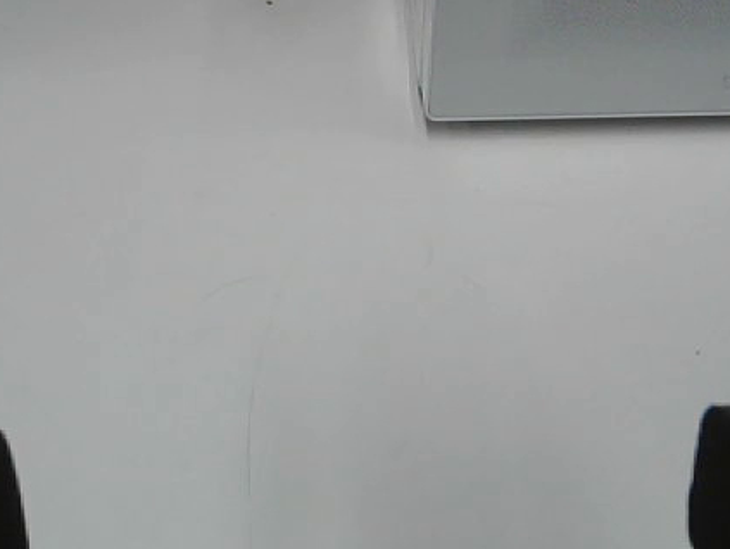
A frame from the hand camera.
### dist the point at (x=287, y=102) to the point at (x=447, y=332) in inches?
I'd say 8 inches.

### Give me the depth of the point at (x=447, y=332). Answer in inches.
I'd say 17 inches.

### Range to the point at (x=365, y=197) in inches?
Close to 20 inches.

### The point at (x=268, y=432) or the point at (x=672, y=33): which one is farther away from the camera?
The point at (x=672, y=33) is further away.

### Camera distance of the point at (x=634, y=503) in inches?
About 15 inches from the camera.

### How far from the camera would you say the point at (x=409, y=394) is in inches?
Close to 16 inches.

